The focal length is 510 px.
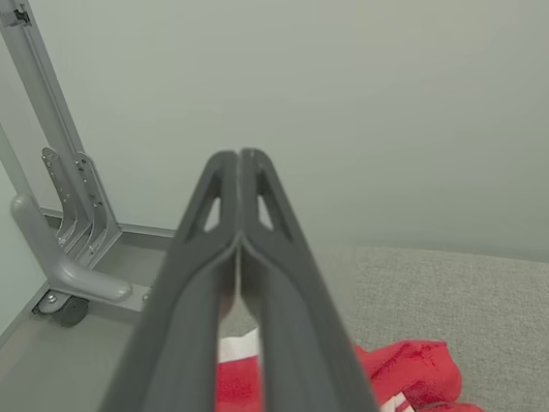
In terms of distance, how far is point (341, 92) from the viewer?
2.083ft

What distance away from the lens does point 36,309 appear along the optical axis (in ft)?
2.873

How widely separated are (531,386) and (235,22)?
48.7 cm

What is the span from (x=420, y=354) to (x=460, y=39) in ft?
1.257

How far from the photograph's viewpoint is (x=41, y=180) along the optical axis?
83.7 centimetres

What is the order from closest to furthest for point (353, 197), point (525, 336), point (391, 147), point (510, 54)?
point (525, 336), point (510, 54), point (391, 147), point (353, 197)

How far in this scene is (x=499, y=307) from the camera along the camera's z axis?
14.99 inches

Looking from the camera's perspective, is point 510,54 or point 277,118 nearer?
point 510,54

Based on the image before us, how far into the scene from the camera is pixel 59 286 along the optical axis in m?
0.843

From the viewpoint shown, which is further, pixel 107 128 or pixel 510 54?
pixel 107 128

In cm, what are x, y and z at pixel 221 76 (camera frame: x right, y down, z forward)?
(-7.0, -17.7, 67.0)

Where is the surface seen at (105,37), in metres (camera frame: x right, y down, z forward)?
(-0.240, -0.240, 0.682)

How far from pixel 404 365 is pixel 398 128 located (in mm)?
400

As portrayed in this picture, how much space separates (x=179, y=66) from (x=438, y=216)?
40.7 cm

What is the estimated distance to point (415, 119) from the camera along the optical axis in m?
0.631

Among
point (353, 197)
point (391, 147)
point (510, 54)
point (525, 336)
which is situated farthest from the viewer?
point (353, 197)

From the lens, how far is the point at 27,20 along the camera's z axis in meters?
0.700

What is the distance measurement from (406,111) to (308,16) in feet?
0.549

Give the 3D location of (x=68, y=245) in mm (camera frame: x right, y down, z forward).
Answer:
(-362, 71, 876)

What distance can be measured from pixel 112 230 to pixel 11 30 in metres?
0.396

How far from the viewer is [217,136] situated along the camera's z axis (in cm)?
73.4

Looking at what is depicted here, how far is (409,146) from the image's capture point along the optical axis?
0.655 metres
